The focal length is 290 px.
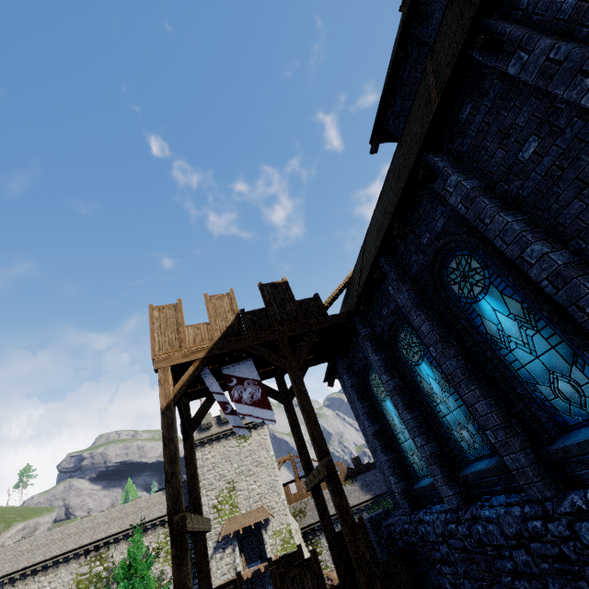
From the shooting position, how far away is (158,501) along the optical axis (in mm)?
36156

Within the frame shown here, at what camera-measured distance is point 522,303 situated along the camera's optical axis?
5223 mm

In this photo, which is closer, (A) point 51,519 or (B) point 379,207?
(B) point 379,207

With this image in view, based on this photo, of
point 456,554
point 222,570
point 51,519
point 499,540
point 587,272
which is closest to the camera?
point 587,272

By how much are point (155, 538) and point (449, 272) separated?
4465cm

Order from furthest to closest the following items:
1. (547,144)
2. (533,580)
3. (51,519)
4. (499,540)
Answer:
1. (51,519)
2. (499,540)
3. (533,580)
4. (547,144)

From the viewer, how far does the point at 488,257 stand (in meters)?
5.58

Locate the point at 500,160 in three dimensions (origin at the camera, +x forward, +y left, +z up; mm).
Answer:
(5016, -3503, 2281)

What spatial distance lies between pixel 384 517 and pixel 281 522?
94.5 feet

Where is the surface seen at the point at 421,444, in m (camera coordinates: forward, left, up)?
(8.16, -3.53, -4.17)

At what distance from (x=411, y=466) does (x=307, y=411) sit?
14.5ft

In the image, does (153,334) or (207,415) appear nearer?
(153,334)

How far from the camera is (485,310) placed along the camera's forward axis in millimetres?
5965

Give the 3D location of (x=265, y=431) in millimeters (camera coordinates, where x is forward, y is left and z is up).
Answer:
(39875, 3925, -18504)

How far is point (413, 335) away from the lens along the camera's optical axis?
8336 millimetres

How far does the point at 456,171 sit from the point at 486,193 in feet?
2.49

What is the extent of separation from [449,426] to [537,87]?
731 cm

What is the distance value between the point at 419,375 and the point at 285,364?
3.99 m

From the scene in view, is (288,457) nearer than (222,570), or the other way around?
(222,570)

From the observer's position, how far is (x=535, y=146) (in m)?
4.48

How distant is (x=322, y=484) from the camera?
38.0 m

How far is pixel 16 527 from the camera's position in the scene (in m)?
61.5

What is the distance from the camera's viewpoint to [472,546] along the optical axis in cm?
686
